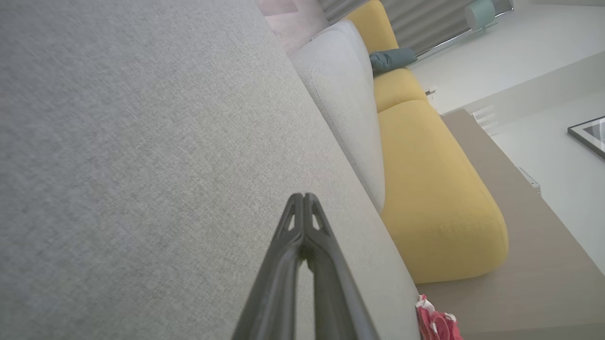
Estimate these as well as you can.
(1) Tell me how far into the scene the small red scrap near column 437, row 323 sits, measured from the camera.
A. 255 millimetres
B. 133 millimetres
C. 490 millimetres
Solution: C
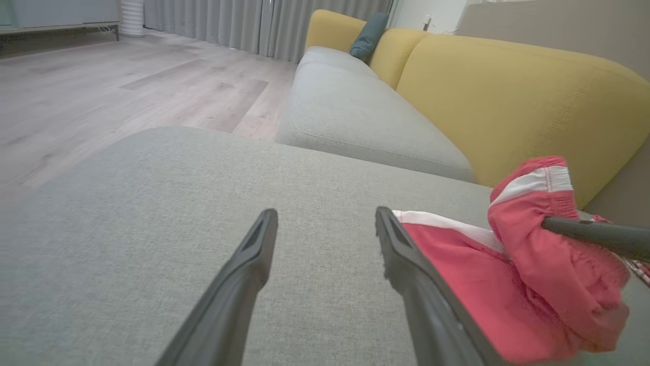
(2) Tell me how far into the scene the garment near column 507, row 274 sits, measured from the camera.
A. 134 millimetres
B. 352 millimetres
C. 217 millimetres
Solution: C
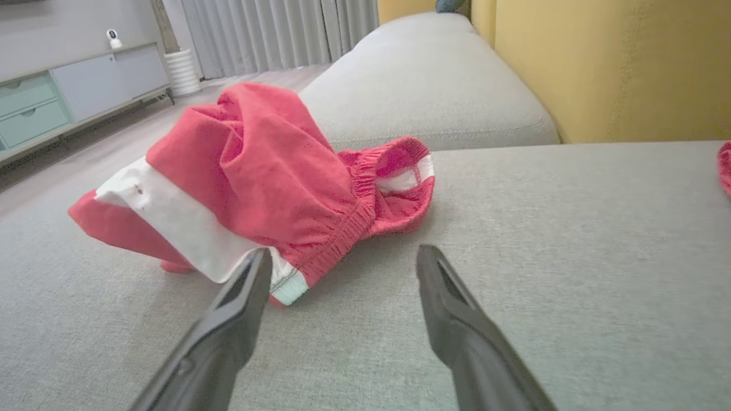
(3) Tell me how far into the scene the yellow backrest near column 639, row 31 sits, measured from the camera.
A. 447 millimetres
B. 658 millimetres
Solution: A
